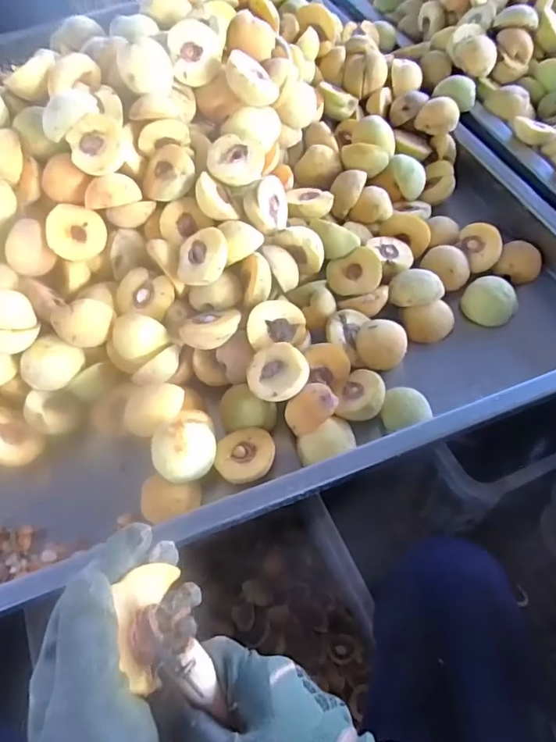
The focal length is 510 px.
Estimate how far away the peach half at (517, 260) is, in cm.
62.3
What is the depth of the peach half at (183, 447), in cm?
47.6
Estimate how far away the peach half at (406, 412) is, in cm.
53.7
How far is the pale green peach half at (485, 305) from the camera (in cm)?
59.3
